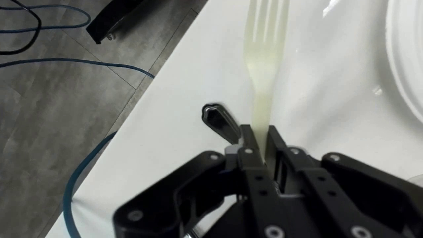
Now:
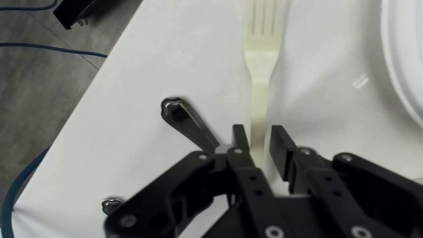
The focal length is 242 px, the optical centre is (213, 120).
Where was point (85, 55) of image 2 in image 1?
[113, 66]
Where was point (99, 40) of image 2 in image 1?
[126, 52]
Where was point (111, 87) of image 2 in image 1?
[160, 96]
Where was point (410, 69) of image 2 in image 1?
[412, 78]
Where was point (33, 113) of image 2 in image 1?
[64, 121]
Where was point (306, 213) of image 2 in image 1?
on the gripper
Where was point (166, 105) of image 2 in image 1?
[205, 110]
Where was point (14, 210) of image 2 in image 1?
[72, 201]
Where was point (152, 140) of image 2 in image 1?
[192, 140]
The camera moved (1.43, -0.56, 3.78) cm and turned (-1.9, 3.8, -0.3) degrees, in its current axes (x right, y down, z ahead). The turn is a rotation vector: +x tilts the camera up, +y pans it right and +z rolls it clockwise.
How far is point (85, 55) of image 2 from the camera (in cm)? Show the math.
Same point in image 1: (113, 66)
Lens distortion: small
With the camera's turn undone = (113, 66) rotated by (1.9, -3.8, 0.3) degrees = (93, 55)
Shift in x = 93 - 85 = 8 px, too small to triangulate
Depth by eye ~ 110.5 cm
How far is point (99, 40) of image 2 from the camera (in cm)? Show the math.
Same point in image 1: (126, 52)
Lens distortion: small
With the camera's turn undone = (126, 52) rotated by (1.9, -3.8, 0.3) degrees = (107, 41)
Shift in x = 107 - 99 = 8 px, too small to triangulate
Depth by eye ~ 106.7 cm
